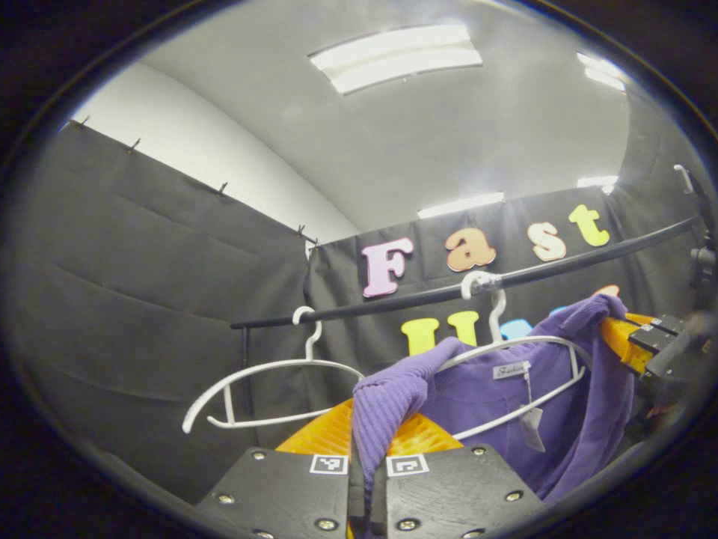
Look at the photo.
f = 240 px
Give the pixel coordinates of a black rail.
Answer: (557, 268)
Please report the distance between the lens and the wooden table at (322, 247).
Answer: There isn't a wooden table in this view.
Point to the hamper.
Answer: I can't tell, because I don't see any hamper.
